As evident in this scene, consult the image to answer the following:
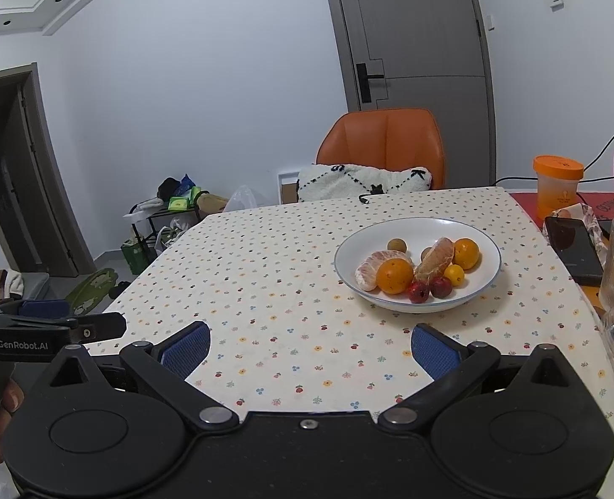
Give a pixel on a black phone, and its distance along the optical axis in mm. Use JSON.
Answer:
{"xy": [574, 249], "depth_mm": 330}

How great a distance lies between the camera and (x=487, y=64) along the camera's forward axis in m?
1.38

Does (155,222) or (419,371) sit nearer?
(419,371)

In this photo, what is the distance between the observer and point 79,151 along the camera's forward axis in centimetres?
211.6

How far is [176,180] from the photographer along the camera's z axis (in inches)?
79.98

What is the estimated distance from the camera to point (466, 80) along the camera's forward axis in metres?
1.46

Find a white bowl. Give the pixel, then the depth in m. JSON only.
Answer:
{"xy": [482, 240], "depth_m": 0.366}

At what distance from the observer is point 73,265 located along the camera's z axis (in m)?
2.42

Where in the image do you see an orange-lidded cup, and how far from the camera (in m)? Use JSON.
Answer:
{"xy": [558, 185], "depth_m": 0.398}

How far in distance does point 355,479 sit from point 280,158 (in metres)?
1.98

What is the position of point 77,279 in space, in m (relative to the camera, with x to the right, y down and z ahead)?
(-2.160, 0.284, 2.381)

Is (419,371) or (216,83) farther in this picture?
(216,83)

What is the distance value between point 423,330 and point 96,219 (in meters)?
3.05

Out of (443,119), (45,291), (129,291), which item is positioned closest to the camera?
(129,291)

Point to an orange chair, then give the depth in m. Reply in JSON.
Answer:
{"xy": [385, 147], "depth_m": 1.073}

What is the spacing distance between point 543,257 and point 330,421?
431 mm

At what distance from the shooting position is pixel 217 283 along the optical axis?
467mm

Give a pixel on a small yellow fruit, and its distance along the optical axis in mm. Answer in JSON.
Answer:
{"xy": [454, 274], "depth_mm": 334}

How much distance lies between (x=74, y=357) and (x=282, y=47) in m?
1.95

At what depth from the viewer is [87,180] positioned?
2243 mm

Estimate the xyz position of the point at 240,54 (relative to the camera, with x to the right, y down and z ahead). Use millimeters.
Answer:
(-407, -1191, 1635)

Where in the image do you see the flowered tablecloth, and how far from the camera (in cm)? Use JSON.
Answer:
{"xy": [279, 274], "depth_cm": 45.8}

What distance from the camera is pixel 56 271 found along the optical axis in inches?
98.93
